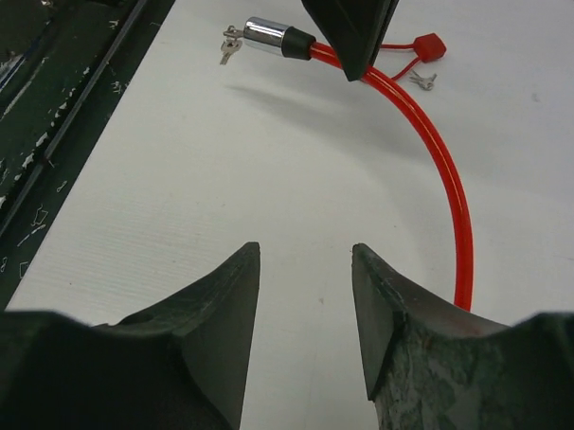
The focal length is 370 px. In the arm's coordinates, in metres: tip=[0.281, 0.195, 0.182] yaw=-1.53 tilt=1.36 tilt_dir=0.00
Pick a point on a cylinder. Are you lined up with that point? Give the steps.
Cylinder: at (266, 34)
Going straight down, the gripper lands at: (265, 328)
Gap right in the image ~ -0.020 m
Gap up in the image ~ 0.212 m
Image right, in the arm's axes = (cos(yaw), sin(yaw)) = (cos(-1.53), sin(-1.53)) = (0.041, -0.999)
Image up, in the arm's axes = (-sin(yaw), cos(yaw)) = (0.999, 0.041)
Move = gap right * image right + gap up * image up = -0.020 * (0.041, -0.999) + 0.212 * (0.999, 0.041) = (0.211, 0.029) m
Target = tip + move = (0.281, 0.195) + (0.211, 0.029) = (0.492, 0.224) m
Distance to move = sqrt(0.211**2 + 0.029**2) = 0.213 m
Lined up (within 0.02 m)? 0.213 >= 0.02, so no
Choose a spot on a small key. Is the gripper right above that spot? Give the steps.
Small key: at (423, 80)
Going straight down, the gripper lands at: (265, 328)
Gap right in the image ~ 0.185 m
Gap up in the image ~ 0.309 m
Image right, in the arm's axes = (cos(yaw), sin(yaw)) = (cos(-1.53), sin(-1.53)) = (0.041, -0.999)
Image up, in the arm's axes = (-sin(yaw), cos(yaw)) = (0.999, 0.041)
Move = gap right * image right + gap up * image up = 0.185 * (0.041, -0.999) + 0.309 * (0.999, 0.041) = (0.316, -0.172) m
Target = tip + move = (0.281, 0.195) + (0.316, -0.172) = (0.597, 0.023) m
Distance to move = sqrt(0.316**2 + (-0.172)**2) = 0.360 m
Lined up (within 0.02 m)? 0.360 >= 0.02, so no
